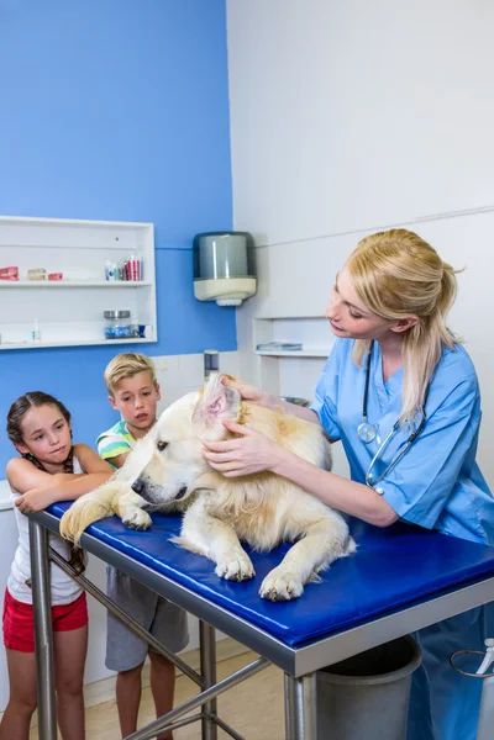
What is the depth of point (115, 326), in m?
3.568
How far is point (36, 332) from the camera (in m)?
3.377
